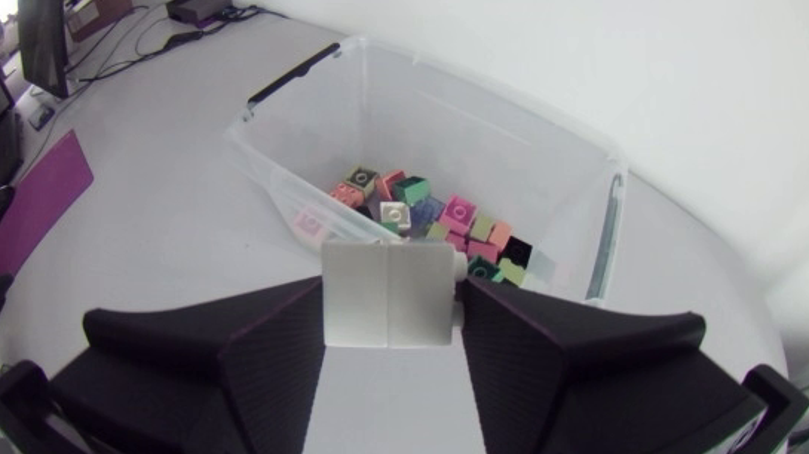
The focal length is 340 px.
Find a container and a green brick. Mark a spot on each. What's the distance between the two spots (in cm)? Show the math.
Container: at (371, 107), depth ≈ 35.7 cm
Green brick: at (410, 189), depth ≈ 36.3 cm
Difference across the image ≈ 9.8 cm
Depth difference = 36.3 - 35.7 = 0.6 cm
Total distance = √(difference across the image² + depth difference²) = √(9.8² + 0.6²) = 9.8 cm
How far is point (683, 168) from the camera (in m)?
0.417
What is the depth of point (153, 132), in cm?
46.4
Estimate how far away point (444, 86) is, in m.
0.302
